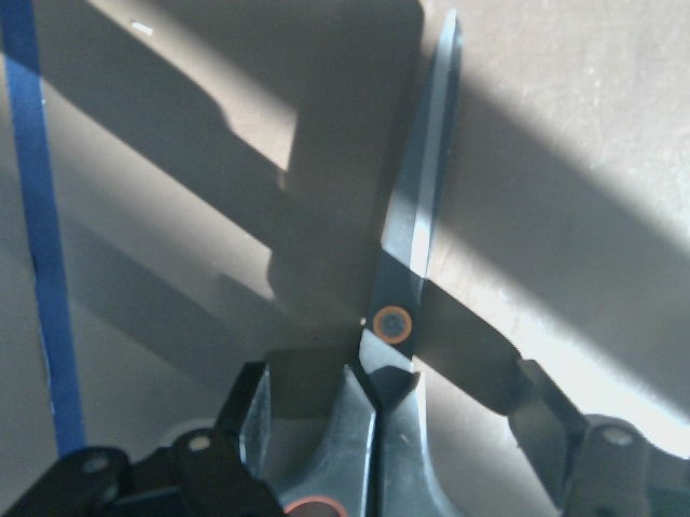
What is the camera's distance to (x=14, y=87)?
140 mm

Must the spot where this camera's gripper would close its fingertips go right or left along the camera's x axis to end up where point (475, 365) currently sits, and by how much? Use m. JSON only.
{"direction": "right", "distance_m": 0.024}

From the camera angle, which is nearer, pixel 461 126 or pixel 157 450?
pixel 157 450

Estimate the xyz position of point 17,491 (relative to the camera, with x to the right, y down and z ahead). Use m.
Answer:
(-0.110, 0.077, 0.164)

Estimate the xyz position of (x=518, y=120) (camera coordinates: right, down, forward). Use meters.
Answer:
(0.043, -0.036, 0.132)

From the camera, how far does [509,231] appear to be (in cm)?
13.8

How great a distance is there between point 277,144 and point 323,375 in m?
0.068

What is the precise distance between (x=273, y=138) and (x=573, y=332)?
0.326 feet

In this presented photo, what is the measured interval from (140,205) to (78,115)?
0.097 ft

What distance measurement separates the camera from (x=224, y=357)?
0.493 ft

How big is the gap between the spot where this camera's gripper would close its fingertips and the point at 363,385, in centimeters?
2.3

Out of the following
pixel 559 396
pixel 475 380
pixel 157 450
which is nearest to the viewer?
pixel 157 450

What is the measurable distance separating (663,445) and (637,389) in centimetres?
1.9

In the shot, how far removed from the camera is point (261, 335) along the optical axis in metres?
0.148

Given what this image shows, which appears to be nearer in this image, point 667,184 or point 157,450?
point 157,450

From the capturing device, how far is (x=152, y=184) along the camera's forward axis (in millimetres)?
142

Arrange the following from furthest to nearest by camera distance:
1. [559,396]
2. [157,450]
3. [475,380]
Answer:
1. [475,380]
2. [559,396]
3. [157,450]

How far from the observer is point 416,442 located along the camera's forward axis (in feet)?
0.455

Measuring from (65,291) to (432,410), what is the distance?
11.5 centimetres

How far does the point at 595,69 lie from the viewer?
0.422 ft

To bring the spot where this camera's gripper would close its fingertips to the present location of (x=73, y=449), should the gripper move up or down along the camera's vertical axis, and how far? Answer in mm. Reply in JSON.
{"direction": "down", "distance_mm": 23}

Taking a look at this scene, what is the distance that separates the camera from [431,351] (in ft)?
0.477

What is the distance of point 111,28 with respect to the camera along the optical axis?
135 mm

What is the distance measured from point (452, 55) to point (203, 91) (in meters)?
0.067

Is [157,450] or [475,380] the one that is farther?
[475,380]

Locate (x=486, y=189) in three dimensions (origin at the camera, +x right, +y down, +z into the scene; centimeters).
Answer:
(3.6, -1.8, 13.6)

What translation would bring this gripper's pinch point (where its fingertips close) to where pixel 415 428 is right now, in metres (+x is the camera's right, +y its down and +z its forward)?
(0.006, 0.008, -0.021)
